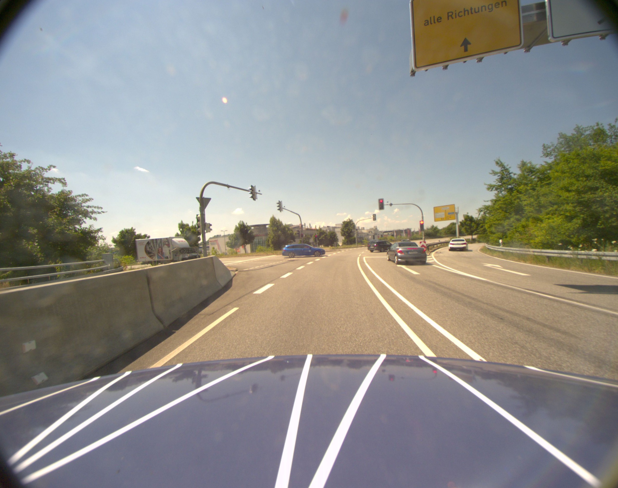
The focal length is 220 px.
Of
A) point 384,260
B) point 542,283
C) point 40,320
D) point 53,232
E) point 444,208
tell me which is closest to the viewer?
point 40,320

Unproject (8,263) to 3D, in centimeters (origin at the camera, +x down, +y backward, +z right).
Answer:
(59, -736, -1022)

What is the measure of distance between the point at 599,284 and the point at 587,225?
615 cm

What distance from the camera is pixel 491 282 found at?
7.73m

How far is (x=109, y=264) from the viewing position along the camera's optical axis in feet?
33.7

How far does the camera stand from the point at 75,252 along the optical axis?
1042 centimetres

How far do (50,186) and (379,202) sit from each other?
85.5 ft

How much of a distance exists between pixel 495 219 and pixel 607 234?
12.1 metres

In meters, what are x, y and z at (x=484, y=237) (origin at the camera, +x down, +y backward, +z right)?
(-2.50, -60.24, 48.28)

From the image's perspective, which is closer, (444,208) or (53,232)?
(53,232)

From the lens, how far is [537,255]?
39.6ft

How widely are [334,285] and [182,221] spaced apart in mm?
48894

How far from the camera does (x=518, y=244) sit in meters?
18.7

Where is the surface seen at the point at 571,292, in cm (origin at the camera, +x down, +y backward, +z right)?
(131, -624, 750)

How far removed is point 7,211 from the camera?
7.40m

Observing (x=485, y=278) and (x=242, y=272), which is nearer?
(x=485, y=278)

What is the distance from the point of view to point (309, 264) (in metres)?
15.6

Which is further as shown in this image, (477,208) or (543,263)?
(477,208)

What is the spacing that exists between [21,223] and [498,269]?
20.6 metres

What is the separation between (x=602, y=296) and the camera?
18.7ft

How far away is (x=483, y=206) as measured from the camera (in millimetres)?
25613

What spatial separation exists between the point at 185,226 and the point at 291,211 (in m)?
31.4

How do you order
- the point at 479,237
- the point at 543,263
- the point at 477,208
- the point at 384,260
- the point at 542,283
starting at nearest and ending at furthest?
the point at 542,283
the point at 543,263
the point at 384,260
the point at 477,208
the point at 479,237
